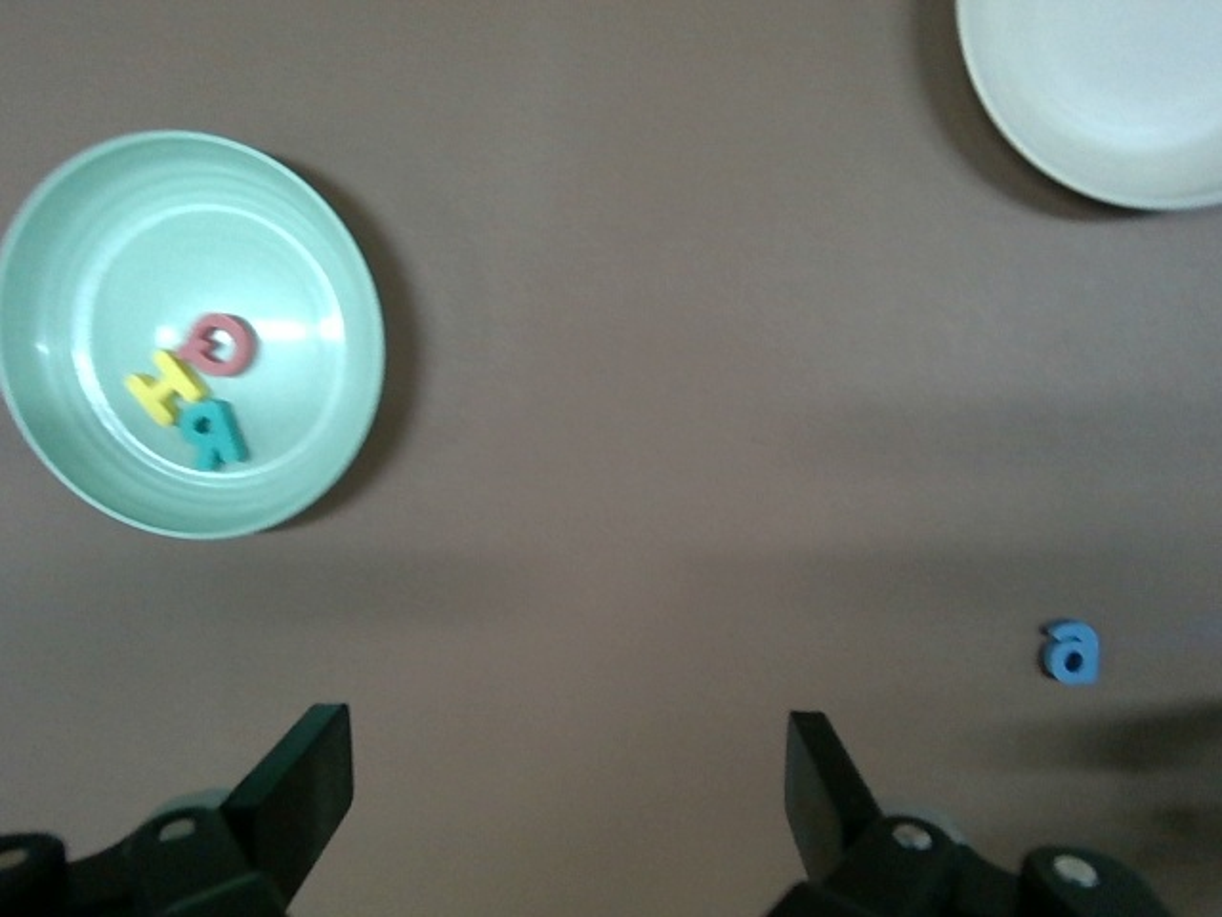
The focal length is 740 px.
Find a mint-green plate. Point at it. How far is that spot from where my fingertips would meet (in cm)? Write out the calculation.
Where the fingertips would meet: pixel (570, 746), depth ≈ 16.4 cm
Mint-green plate: pixel (159, 230), depth ≈ 37.4 cm
Forward = object depth − fingertip depth = 37.4 − 16.4 = 21.0 cm
Right of the fingertips ≈ -22.3 cm
Down from the fingertips ≈ -18.3 cm
Total distance = √(forward² + right² + down²) = √(21.0² + (-22.3)² + (-18.3)²) = 35.7 cm
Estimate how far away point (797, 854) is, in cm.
41.4
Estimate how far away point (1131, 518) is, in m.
0.382
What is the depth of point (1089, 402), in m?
0.373
